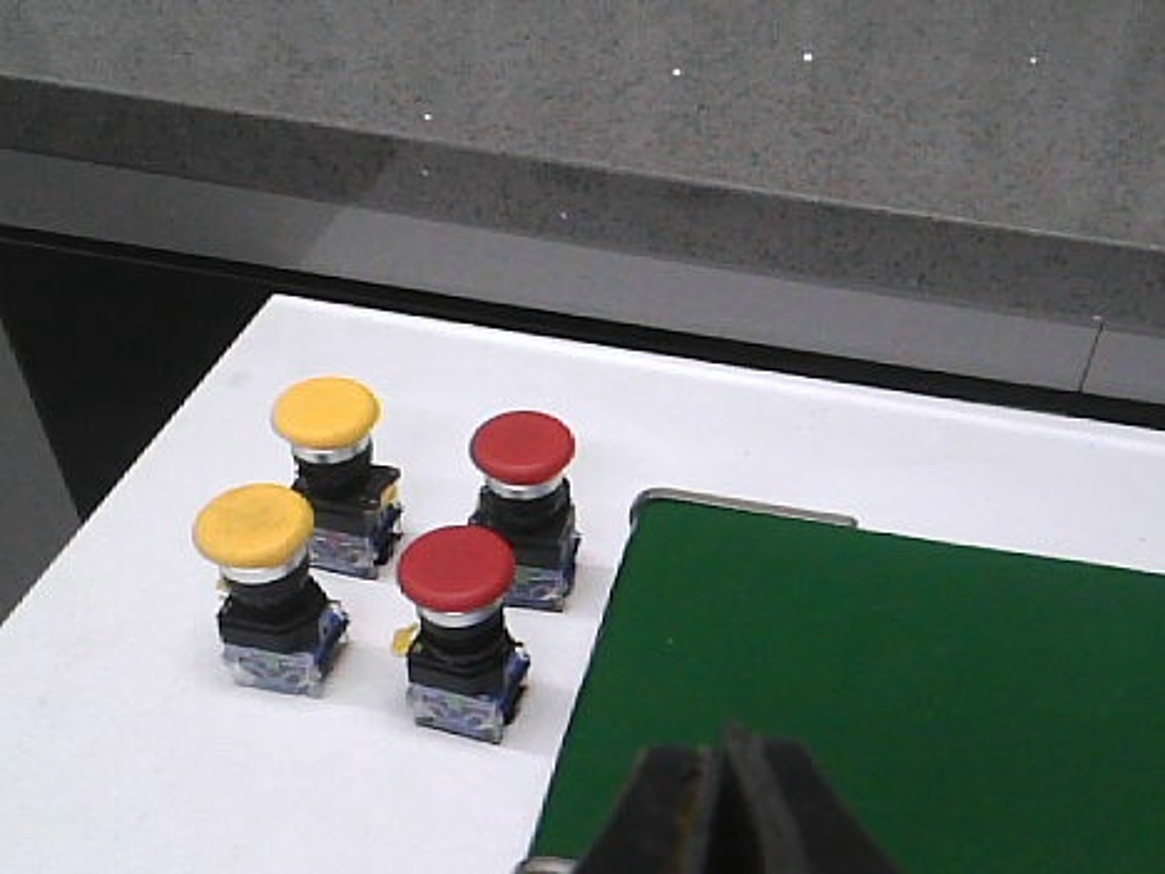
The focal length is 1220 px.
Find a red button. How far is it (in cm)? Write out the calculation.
Location: (521, 446)
Edge pixels: (471, 448), (573, 448)
Apparent size = 573 - 471 = 102 px
True size ≈ 3.7 cm
Depth = focal length · true size / apparent size = 1220 · 3.7 / 102 = 44.3 cm
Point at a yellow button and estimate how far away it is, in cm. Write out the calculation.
Location: (255, 524)
Edge pixels: (195, 525), (312, 525)
Apparent size = 312 - 195 = 117 px
True size ≈ 3.7 cm
Depth = focal length · true size / apparent size = 1220 · 3.7 / 117 = 38.6 cm
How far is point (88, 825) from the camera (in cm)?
40.9
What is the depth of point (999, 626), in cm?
40.4
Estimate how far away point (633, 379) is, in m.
0.60
